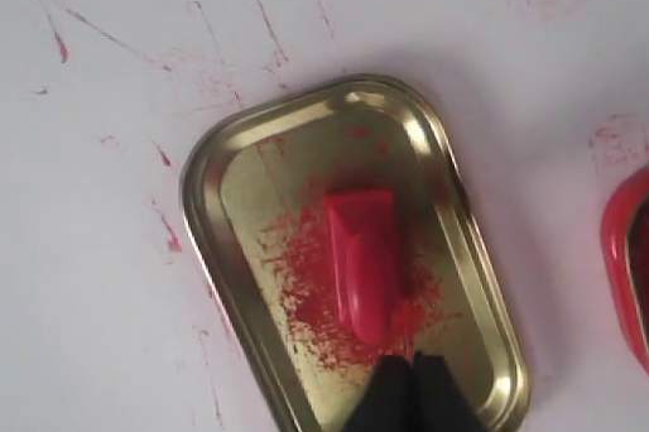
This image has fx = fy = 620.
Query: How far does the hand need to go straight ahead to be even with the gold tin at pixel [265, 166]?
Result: 9.3 cm.
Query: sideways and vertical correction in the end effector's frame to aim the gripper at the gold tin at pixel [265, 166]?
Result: 4.5 cm left / 2.3 cm up.
